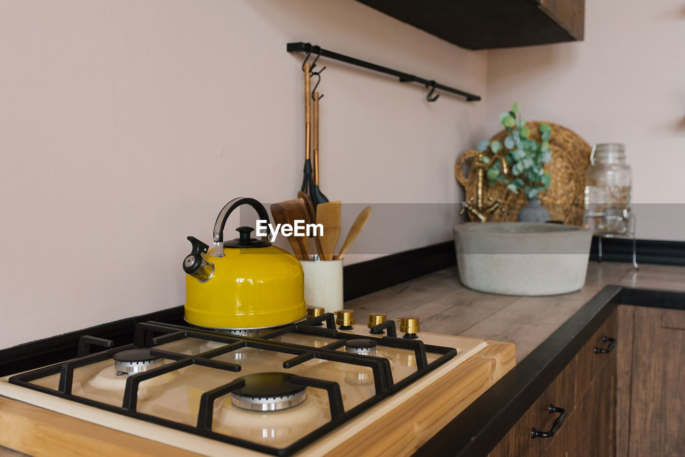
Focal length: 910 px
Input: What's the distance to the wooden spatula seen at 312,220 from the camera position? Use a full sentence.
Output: The camera depth at the wooden spatula seen at 312,220 is 2.03m.
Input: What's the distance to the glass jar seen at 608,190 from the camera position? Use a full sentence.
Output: The camera depth at the glass jar seen at 608,190 is 2.94m.
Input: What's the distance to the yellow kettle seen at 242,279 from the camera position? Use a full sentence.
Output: The camera depth at the yellow kettle seen at 242,279 is 1.69m.
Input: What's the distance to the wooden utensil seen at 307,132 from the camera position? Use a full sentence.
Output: The camera depth at the wooden utensil seen at 307,132 is 2.17m.
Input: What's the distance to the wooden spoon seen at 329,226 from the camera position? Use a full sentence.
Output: The camera depth at the wooden spoon seen at 329,226 is 2.00m.
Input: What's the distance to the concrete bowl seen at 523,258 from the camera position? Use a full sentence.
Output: The camera depth at the concrete bowl seen at 523,258 is 2.38m.
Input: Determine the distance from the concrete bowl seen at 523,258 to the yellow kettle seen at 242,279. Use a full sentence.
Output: The direct distance between the concrete bowl seen at 523,258 and the yellow kettle seen at 242,279 works out to 0.95m.
